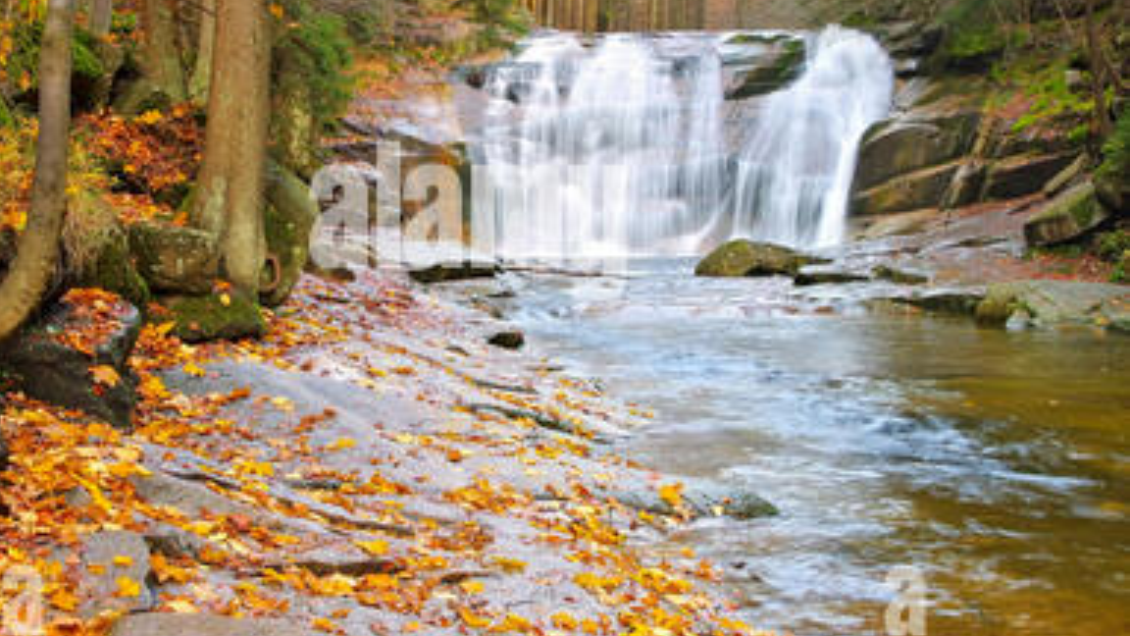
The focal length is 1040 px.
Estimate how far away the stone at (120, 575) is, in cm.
368.8
